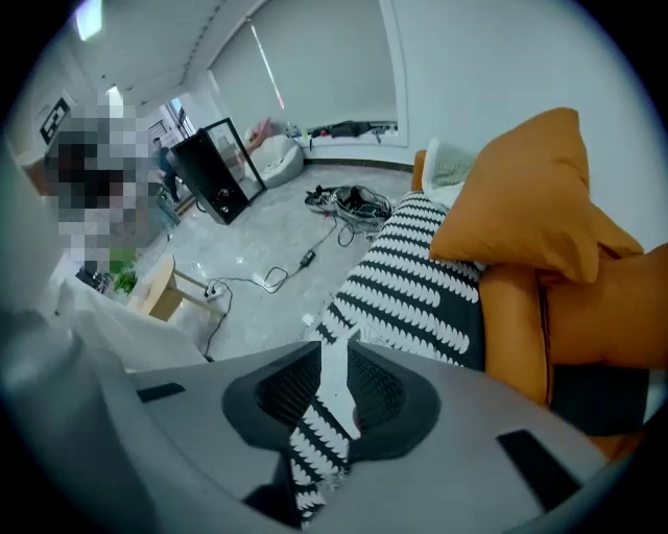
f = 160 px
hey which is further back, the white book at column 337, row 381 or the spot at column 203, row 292 The spot at column 203, row 292
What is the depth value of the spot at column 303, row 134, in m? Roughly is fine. 1.92 m
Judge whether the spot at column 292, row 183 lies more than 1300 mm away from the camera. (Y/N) Y
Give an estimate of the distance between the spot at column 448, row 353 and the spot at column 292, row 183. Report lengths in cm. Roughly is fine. 217 cm
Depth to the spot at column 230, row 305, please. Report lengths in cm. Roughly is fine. 97 cm
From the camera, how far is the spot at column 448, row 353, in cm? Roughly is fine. 28 cm
